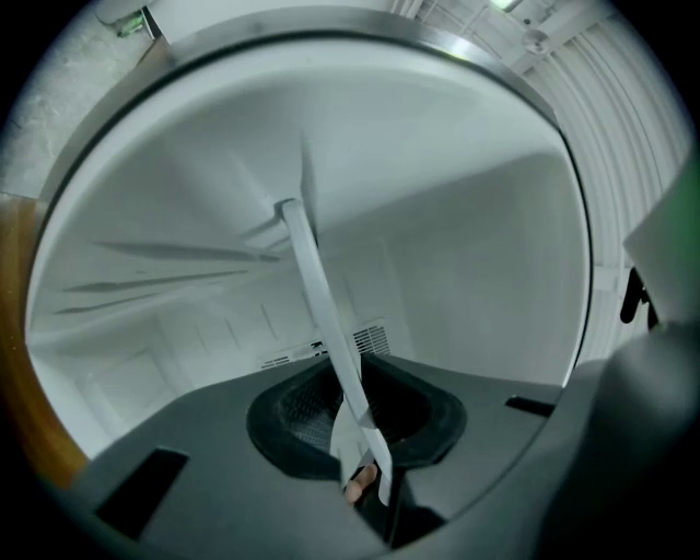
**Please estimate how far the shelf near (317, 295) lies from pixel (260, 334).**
7.5 inches.

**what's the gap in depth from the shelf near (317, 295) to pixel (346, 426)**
6.5 inches.

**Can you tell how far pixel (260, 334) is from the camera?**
8.2 inches.

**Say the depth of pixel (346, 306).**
8.8 inches.

